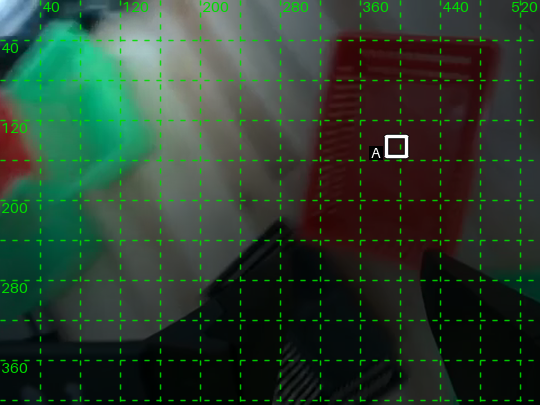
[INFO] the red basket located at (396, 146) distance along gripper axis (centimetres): 21
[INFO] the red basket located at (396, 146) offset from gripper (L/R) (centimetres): 5 to the right
